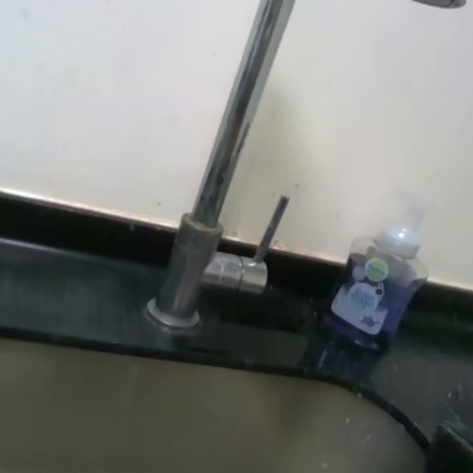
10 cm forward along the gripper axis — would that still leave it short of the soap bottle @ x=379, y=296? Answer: Yes.
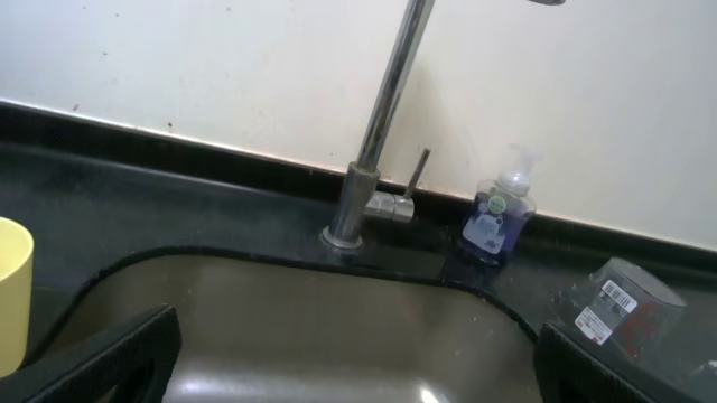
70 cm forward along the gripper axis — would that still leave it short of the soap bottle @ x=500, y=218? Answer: No.
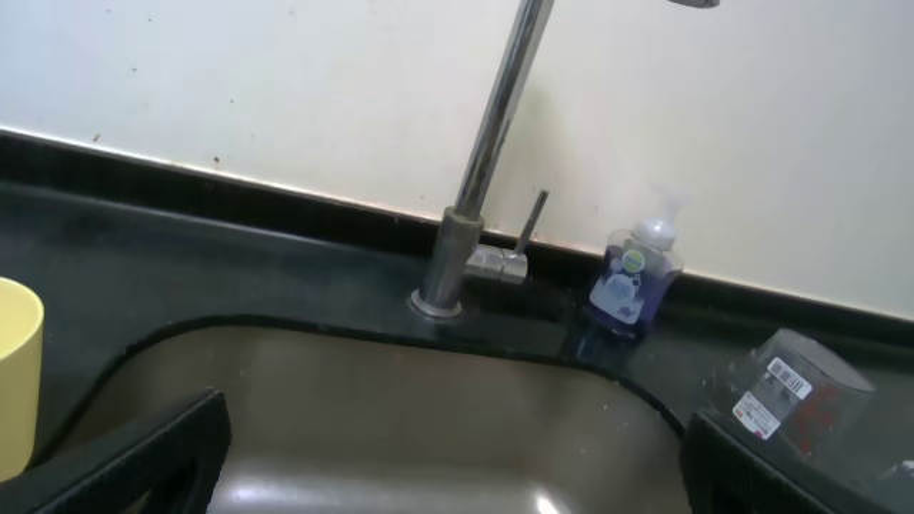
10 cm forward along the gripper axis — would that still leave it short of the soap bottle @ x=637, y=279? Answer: Yes.
